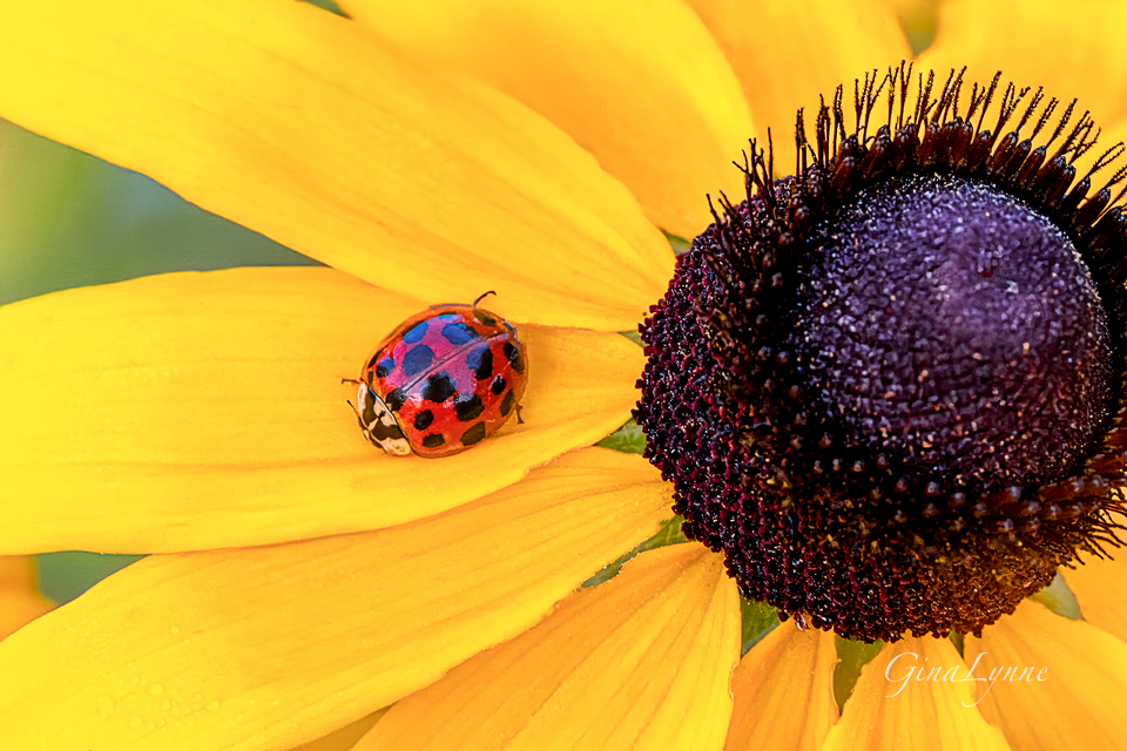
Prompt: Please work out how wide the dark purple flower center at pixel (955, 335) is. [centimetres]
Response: 1.1 cm

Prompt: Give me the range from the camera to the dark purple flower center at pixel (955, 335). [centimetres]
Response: 4.8 cm

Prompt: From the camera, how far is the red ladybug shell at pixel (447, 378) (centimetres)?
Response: 5.8 cm

